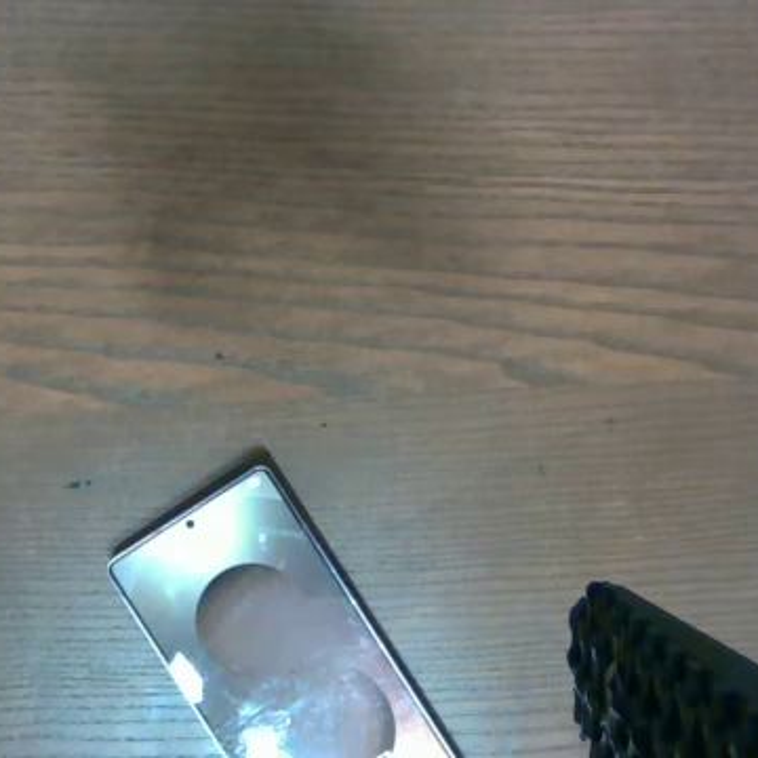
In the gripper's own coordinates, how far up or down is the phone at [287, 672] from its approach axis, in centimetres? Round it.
down by 16cm
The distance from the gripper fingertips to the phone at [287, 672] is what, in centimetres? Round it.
~20cm
